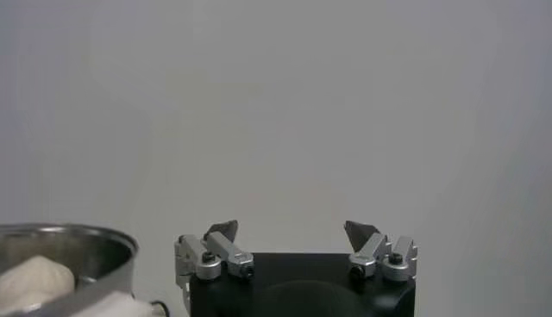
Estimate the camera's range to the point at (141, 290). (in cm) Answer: 59.4 cm
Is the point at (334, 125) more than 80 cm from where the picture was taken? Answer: No
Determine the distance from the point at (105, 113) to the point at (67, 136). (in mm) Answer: 124 mm
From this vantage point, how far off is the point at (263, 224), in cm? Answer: 53.1 cm
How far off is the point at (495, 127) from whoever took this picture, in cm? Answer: 44.1 cm
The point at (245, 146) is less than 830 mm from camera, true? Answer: Yes
